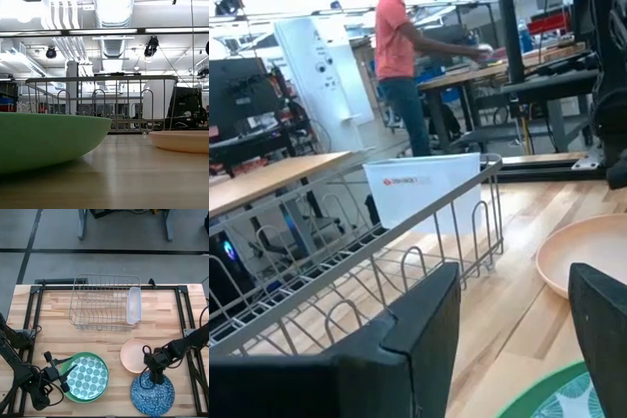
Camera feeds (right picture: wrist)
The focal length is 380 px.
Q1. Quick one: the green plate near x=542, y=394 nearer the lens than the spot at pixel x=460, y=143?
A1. yes

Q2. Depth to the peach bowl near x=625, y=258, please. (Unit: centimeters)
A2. It's about 41.8 centimeters away.

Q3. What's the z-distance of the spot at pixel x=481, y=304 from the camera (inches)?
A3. Somewhere near 17.0 inches.

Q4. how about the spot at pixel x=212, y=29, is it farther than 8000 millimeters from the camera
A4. no

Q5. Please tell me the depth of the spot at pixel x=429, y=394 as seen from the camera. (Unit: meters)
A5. The depth is 0.070 meters.

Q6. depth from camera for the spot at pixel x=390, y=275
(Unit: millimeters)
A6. Approximately 564 millimeters.

